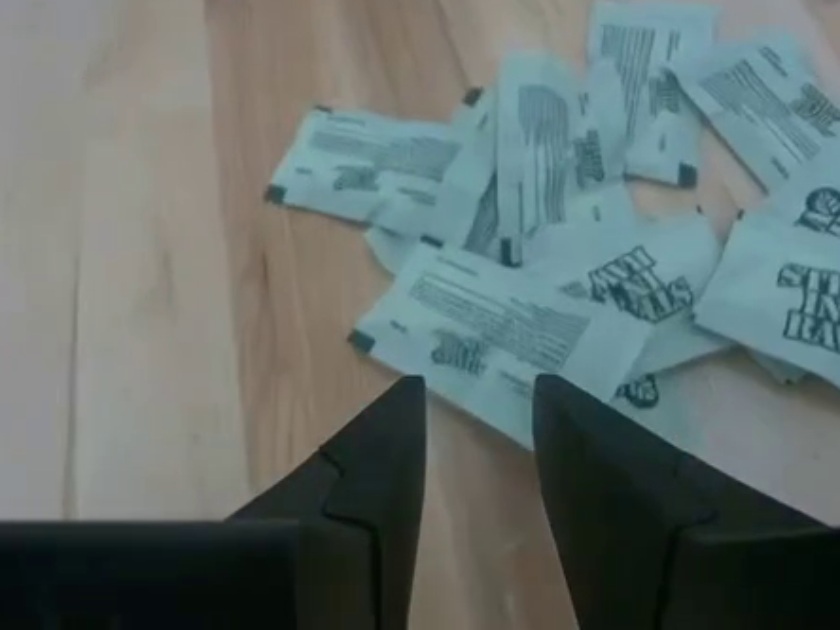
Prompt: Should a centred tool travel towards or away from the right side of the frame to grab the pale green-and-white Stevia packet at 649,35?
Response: towards

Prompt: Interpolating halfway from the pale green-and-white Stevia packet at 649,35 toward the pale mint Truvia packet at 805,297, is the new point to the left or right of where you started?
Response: right

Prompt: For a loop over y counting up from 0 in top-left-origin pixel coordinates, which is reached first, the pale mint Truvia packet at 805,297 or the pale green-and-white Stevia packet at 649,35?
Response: the pale green-and-white Stevia packet

